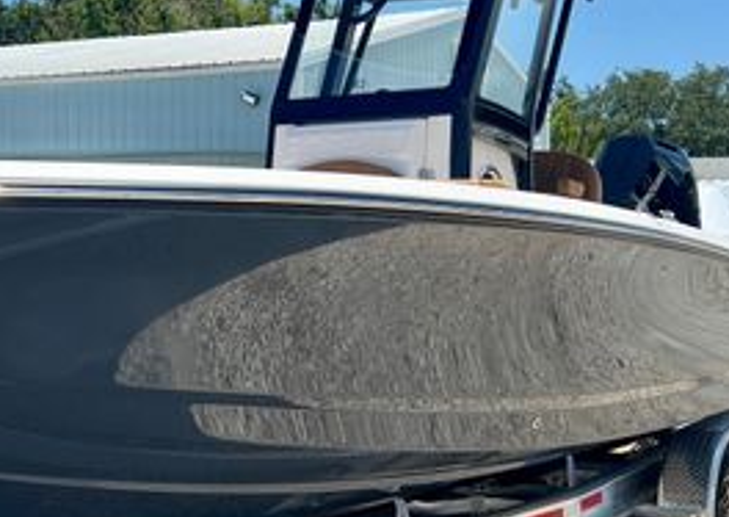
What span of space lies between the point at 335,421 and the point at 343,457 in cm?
19

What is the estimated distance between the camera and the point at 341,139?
4640mm

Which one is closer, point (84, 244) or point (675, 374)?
point (84, 244)

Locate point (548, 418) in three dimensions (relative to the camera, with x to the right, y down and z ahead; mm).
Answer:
(570, 503, 4089)

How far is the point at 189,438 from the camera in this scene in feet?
9.75

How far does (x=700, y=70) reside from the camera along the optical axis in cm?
8029

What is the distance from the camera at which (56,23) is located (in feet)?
169

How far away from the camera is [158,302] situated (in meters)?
2.68

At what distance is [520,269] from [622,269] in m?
0.62

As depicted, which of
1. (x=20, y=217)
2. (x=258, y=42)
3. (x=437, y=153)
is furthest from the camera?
(x=258, y=42)

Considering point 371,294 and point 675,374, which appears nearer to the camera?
point 371,294

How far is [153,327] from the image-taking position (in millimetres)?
2713

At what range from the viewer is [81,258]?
8.25 ft

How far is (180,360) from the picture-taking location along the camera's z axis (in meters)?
2.79

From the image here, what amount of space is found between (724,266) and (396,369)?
1968 millimetres

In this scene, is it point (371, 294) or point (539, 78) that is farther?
point (539, 78)

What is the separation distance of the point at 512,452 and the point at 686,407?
1.26m

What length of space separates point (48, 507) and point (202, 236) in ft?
2.74

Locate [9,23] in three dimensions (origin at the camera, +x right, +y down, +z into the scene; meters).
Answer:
(-17.04, -11.34, 59.80)

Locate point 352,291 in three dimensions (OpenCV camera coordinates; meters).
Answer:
(-0.03, 0.08, 2.98)

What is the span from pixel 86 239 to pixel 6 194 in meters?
0.21

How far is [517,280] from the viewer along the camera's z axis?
3.47 m

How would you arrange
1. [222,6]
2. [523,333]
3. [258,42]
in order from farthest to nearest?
[222,6] > [258,42] > [523,333]
